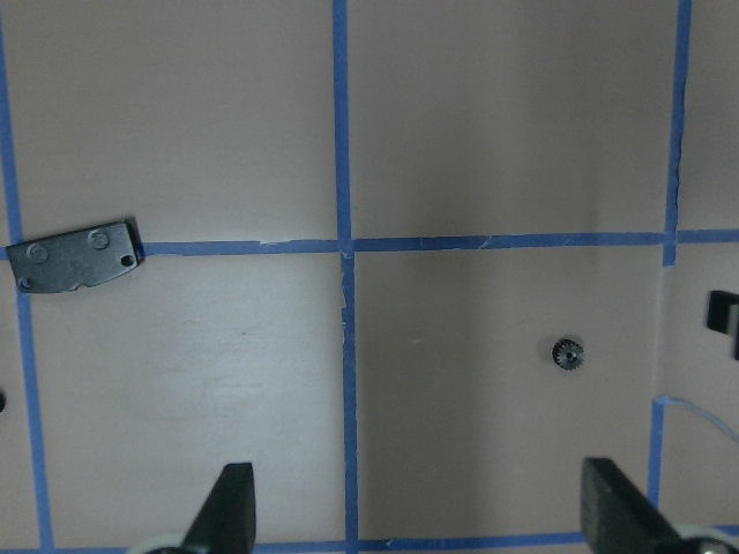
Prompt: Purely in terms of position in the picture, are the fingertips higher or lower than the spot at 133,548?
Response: In the picture, the fingertips appear higher than the spot at 133,548.

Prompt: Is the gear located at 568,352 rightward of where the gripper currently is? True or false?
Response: True

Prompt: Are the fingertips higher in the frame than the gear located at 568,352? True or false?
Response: False.

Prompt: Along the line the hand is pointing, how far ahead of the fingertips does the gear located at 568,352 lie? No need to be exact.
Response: Something like 25 cm.

